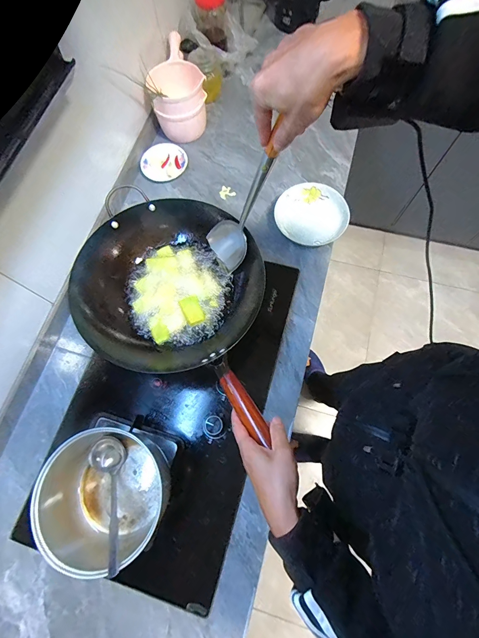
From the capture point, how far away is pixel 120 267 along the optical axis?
2.092 ft

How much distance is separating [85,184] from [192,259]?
408 mm

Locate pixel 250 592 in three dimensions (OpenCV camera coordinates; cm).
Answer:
(2.0, 49.9, 55.9)

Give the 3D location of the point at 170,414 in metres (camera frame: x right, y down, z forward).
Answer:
(-0.148, 0.207, 0.661)

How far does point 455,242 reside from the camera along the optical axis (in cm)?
153.8

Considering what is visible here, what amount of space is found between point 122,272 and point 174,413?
0.319 metres

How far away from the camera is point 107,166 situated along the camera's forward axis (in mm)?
859

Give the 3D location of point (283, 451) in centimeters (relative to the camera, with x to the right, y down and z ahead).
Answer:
(5.9, 17.8, 40.9)

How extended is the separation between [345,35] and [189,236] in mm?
475

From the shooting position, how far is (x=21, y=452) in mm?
653

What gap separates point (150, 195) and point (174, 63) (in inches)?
12.75

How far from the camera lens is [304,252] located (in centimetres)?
75.9

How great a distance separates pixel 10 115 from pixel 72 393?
0.540 metres

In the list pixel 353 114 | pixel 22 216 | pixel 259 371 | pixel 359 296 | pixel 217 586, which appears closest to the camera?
pixel 353 114

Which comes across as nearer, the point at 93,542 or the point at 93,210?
the point at 93,542

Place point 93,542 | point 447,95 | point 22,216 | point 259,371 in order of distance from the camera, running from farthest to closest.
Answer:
point 259,371 > point 22,216 > point 93,542 > point 447,95

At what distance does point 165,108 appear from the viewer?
2.540 ft

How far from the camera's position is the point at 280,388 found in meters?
0.682

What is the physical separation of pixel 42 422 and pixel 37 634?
14.66 inches

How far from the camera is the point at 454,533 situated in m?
0.186

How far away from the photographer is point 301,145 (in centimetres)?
84.1

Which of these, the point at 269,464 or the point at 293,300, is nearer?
the point at 269,464
